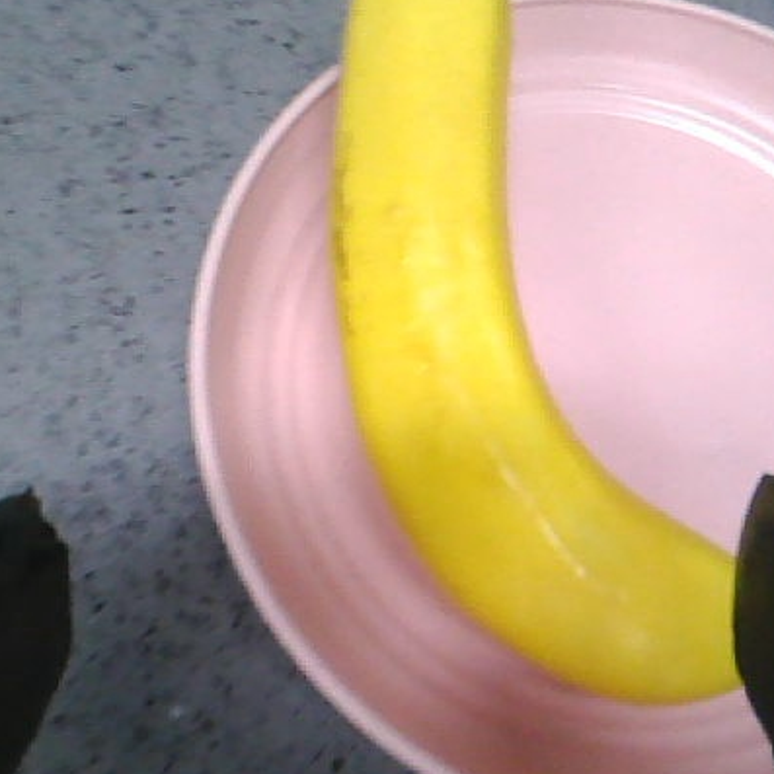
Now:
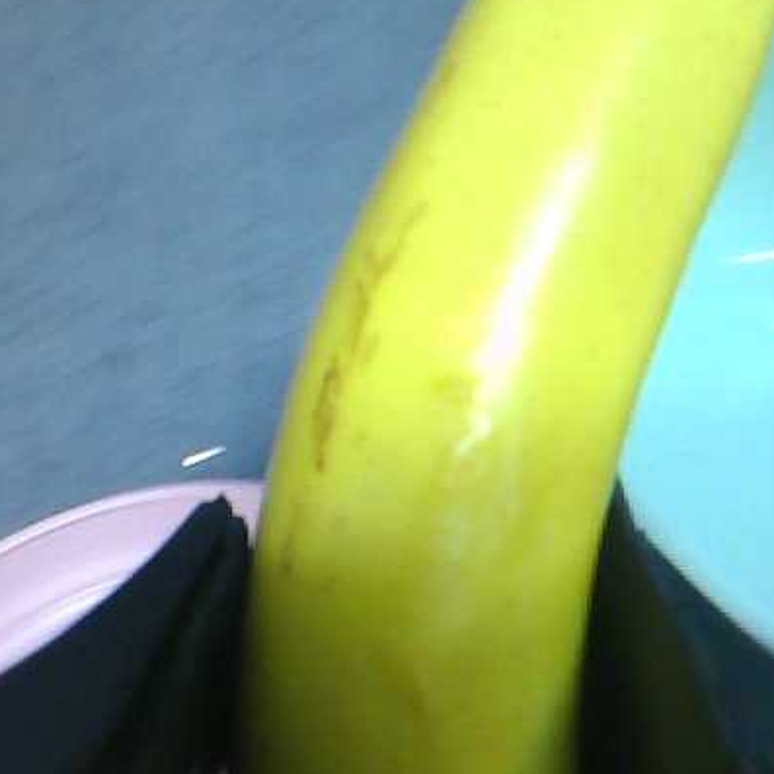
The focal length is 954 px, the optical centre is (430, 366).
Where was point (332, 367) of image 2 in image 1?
moved
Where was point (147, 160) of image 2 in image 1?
out of view
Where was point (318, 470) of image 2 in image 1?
moved
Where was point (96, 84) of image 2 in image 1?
out of view
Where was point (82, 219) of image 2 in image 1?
out of view
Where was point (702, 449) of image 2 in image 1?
out of view
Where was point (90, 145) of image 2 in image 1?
out of view
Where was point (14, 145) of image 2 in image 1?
out of view
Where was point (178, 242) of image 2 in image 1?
out of view
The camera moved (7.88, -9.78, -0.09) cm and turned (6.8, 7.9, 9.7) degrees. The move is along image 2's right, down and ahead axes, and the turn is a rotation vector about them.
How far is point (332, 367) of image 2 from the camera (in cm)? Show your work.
Match in image 1: it moved, so can't triangulate
Depth ≈ 10.2 cm
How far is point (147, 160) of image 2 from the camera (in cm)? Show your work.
Match in image 1: out of view, so can't triangulate
Depth ≈ 35.0 cm
